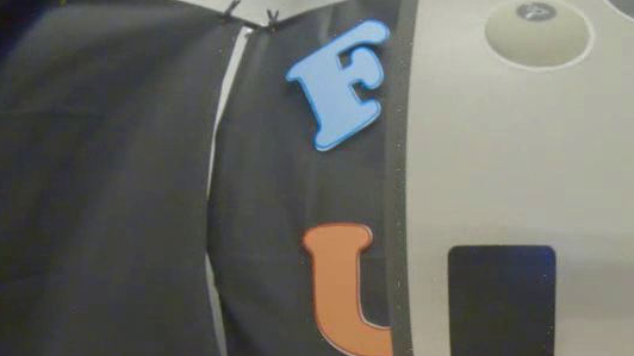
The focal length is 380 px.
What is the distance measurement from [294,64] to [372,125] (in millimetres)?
369

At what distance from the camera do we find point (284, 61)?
43.85 inches

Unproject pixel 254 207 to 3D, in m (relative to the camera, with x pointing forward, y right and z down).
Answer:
(1.015, -0.168, 0.078)

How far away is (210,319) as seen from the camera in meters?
0.983

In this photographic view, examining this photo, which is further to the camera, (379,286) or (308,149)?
(308,149)

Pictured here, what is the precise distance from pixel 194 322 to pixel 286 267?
327 millimetres

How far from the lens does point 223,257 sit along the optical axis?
1.036 m

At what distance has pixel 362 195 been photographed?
0.858m

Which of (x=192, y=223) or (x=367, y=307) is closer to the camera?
(x=367, y=307)

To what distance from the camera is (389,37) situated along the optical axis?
3.163 feet

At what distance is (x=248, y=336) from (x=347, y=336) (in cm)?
31.5

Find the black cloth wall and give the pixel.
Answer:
[84, 299]

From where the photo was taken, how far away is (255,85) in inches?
44.95

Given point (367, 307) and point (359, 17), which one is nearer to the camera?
point (367, 307)

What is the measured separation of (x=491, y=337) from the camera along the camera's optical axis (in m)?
0.092

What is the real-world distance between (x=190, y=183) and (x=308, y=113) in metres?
0.383

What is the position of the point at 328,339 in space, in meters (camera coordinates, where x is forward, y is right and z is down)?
(0.818, 0.006, 0.415)

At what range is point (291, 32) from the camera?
1150 millimetres
